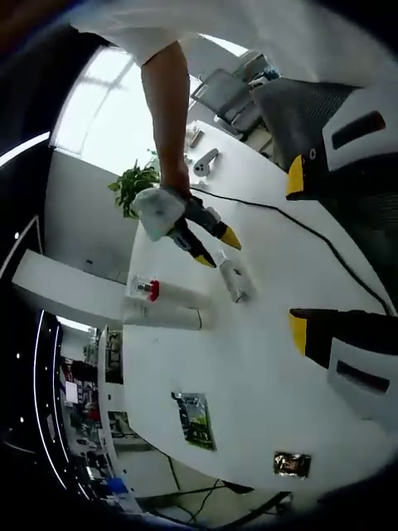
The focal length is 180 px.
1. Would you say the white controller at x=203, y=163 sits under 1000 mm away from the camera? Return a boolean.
True
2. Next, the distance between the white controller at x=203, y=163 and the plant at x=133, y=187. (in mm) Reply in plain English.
Approximately 589 mm.
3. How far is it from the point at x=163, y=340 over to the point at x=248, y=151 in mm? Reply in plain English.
Close to 628 mm.
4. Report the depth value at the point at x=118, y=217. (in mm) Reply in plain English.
2561 mm.
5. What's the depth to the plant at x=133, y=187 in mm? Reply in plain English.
About 958 mm from the camera.
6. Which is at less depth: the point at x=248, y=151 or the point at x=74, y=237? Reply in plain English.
That's the point at x=248, y=151.
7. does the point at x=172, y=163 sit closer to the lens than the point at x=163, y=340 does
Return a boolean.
True
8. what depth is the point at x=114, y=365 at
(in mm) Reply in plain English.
That's 2876 mm.
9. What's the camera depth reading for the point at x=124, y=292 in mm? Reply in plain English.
2750 mm, roughly.
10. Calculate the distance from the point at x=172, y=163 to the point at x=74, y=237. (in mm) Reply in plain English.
About 3344 mm.
